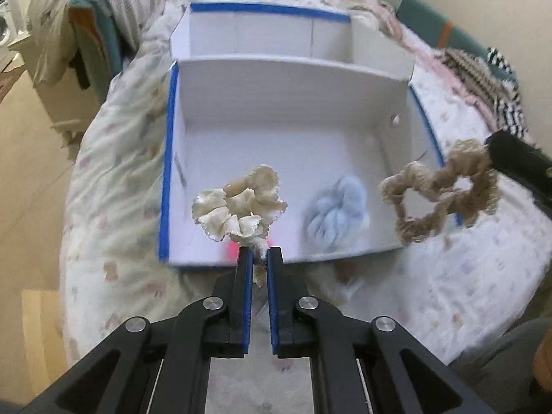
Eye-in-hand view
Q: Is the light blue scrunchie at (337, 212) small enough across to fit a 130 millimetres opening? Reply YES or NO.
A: YES
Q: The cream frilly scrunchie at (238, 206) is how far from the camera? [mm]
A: 125 millimetres from the camera.
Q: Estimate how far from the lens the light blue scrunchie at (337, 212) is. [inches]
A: Depth: 11.8 inches.
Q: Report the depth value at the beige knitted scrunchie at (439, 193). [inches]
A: The beige knitted scrunchie at (439, 193) sits about 4.6 inches away.
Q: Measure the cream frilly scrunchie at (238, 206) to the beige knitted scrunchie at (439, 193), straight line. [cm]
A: Estimated: 11.4 centimetres.
